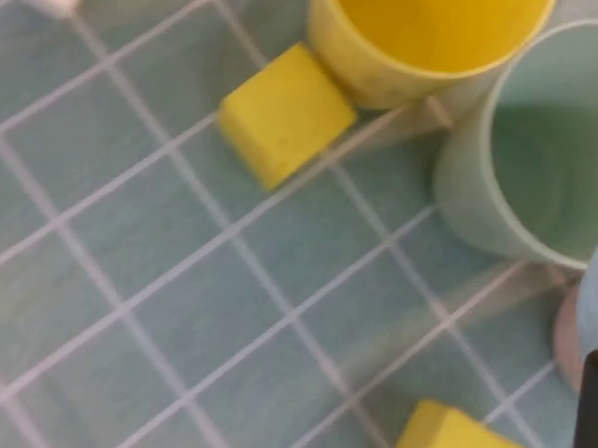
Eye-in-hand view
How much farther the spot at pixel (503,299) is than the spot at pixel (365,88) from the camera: 1.7in.
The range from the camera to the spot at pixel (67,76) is 12.2in.
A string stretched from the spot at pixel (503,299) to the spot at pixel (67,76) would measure 7.5in.
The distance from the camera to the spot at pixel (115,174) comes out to 12.1in.
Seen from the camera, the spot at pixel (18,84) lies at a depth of 12.0in.
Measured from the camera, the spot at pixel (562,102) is 11.8in away.
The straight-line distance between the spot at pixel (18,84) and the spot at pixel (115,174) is 1.9in.
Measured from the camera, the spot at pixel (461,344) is 12.5in away.
